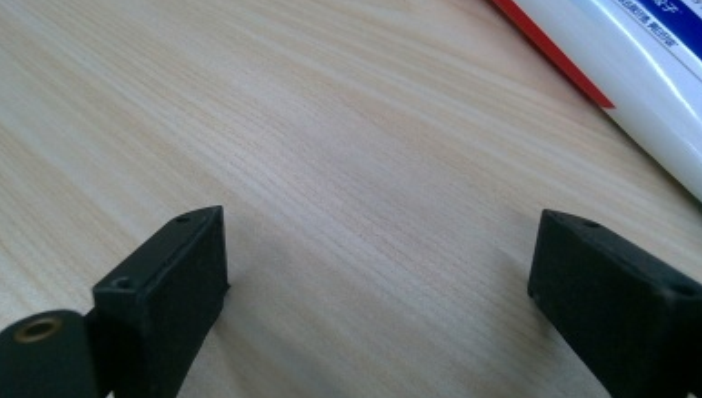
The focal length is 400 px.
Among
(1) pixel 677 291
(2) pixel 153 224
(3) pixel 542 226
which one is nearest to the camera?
(1) pixel 677 291

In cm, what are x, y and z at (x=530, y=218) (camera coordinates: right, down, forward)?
(5.0, 0.6, 11.2)

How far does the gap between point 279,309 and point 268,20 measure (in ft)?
0.365

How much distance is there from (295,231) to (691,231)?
110 millimetres

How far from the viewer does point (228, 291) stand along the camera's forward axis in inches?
3.90

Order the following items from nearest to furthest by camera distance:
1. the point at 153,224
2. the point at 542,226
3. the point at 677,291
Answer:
the point at 677,291 < the point at 542,226 < the point at 153,224

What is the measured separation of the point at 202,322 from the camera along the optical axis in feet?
0.249

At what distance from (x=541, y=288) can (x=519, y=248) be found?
0.019 meters

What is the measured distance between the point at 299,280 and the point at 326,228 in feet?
0.054

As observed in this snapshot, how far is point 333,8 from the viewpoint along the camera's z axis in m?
0.156

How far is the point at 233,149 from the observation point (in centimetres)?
12.0

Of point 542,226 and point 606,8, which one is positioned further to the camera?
point 606,8

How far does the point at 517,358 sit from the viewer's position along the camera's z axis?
94 mm

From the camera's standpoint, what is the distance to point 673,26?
0.112 metres

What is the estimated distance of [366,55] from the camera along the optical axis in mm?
143

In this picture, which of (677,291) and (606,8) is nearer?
(677,291)

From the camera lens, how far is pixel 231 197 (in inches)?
4.42

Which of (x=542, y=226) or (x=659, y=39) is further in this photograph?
(x=659, y=39)

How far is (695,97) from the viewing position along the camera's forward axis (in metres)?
0.107

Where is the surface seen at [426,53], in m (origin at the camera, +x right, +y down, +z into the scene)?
(0.027, -0.053, 0.144)

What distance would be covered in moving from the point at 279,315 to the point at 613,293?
70 mm

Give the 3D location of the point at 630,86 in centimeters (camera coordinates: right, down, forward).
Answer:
(8.1, -3.3, 11.6)

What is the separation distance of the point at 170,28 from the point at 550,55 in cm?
13.9
